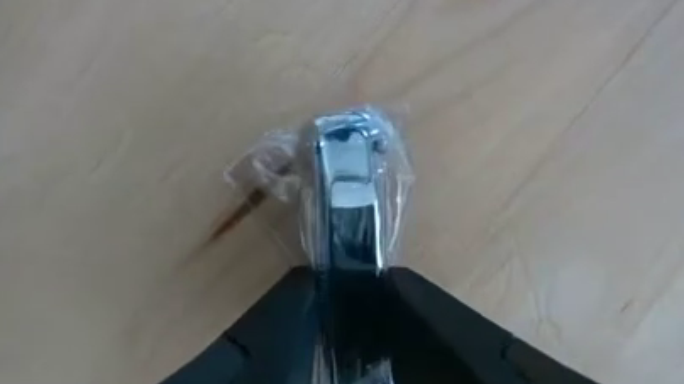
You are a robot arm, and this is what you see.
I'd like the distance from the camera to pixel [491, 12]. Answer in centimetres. 10.5 centimetres
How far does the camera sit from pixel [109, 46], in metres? 0.088 metres
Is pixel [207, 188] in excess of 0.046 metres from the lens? yep
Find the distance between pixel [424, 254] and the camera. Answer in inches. 4.3 inches
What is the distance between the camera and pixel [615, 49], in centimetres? 11.3 centimetres
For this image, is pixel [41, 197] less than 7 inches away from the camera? yep
